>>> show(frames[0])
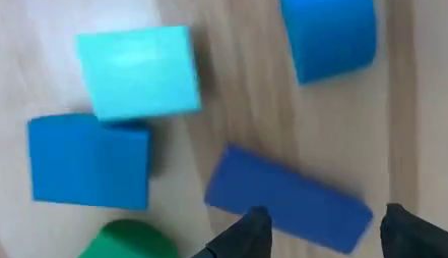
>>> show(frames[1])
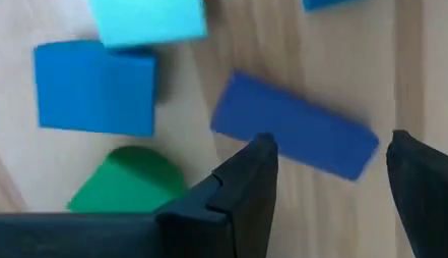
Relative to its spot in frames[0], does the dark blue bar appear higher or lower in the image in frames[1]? Higher.
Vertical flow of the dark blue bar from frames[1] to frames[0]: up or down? Down.
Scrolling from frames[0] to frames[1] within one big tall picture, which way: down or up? Down.
